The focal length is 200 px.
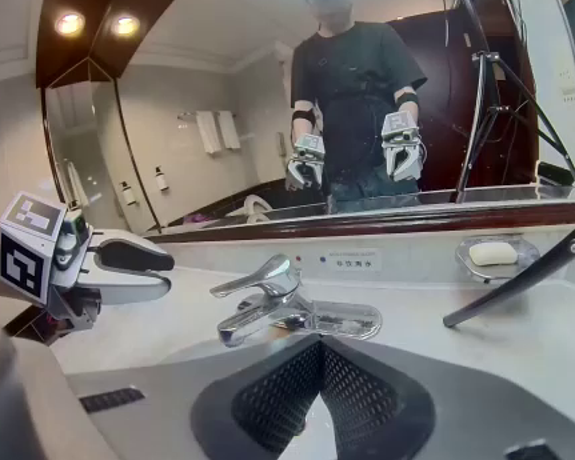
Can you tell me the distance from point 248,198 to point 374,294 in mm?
1577

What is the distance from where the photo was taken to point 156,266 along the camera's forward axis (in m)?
0.244

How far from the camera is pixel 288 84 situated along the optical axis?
159.1 centimetres

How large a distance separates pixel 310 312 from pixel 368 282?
4.59 inches

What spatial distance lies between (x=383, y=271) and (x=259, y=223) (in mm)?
260

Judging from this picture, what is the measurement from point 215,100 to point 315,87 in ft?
4.421

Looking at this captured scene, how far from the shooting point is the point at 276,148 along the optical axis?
1869 mm

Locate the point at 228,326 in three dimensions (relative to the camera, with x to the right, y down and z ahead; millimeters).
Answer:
(-68, 106, 214)

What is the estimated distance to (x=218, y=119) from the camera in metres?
1.637

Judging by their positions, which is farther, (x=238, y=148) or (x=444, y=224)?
(x=238, y=148)

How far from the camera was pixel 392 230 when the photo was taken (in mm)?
266

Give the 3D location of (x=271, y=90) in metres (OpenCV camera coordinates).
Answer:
(-0.186, -1.286, 1.666)

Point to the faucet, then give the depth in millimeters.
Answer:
[275, 302], 275 millimeters

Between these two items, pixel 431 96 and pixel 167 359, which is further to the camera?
pixel 431 96

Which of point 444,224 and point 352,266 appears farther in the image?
point 352,266

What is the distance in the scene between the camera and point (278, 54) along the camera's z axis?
59.11 inches

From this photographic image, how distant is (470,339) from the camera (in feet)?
0.537

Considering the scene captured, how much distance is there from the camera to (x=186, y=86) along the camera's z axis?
4.747 ft
